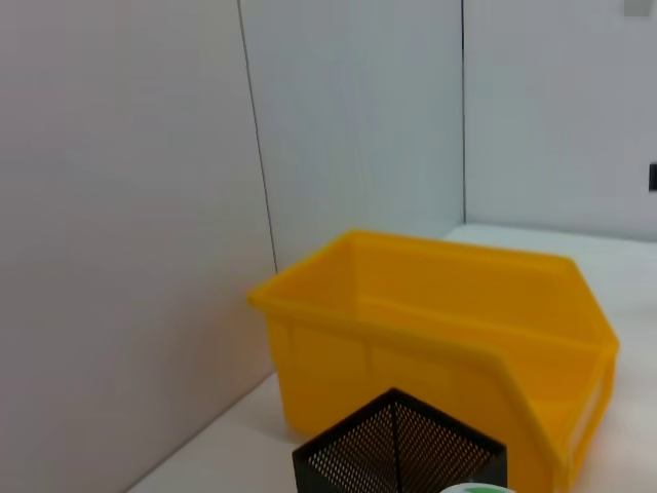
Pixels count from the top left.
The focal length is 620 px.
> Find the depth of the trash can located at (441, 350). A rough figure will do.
36cm.
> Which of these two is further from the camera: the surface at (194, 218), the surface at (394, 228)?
The surface at (394, 228).
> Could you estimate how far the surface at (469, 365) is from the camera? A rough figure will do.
36cm.
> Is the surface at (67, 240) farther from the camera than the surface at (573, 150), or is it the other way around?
The surface at (573, 150).
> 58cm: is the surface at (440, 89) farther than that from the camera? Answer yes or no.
Yes.
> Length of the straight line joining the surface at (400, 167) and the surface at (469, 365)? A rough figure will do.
39cm.
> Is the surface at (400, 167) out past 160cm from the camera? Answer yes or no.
No.
